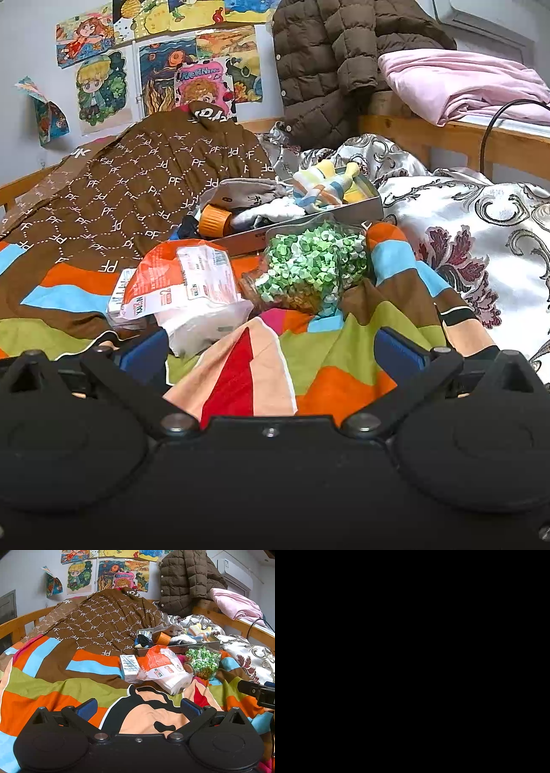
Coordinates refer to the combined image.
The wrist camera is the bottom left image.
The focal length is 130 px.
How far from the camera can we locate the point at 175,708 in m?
0.280

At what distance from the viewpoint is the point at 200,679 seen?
1.257ft

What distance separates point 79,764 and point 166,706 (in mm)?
261

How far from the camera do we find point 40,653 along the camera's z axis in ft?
0.991

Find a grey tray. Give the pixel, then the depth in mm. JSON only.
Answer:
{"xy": [178, 649], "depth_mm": 476}

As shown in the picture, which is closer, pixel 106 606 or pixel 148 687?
pixel 148 687

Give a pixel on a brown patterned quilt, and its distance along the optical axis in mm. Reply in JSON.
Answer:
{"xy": [103, 622], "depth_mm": 637}

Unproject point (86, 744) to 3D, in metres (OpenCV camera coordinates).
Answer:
(-0.025, 0.036, 0.051)

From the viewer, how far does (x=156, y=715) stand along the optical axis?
0.800 ft

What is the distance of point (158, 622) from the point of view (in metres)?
0.756

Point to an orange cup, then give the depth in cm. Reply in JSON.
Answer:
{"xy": [162, 638], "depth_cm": 45.1}

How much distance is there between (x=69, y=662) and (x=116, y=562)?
1239 millimetres

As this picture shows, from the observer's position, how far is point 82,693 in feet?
0.833

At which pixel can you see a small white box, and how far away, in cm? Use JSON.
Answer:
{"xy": [129, 667], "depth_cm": 38.8}

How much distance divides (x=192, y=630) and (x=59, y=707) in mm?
538

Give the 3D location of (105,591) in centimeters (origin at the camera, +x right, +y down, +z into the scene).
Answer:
(-26.6, -61.0, 85.8)

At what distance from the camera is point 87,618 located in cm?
64.5

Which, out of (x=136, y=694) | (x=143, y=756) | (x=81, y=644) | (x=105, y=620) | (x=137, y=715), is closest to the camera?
(x=143, y=756)

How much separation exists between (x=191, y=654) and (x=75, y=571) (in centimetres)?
136.4

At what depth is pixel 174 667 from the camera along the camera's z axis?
331 millimetres

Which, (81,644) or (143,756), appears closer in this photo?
(143,756)
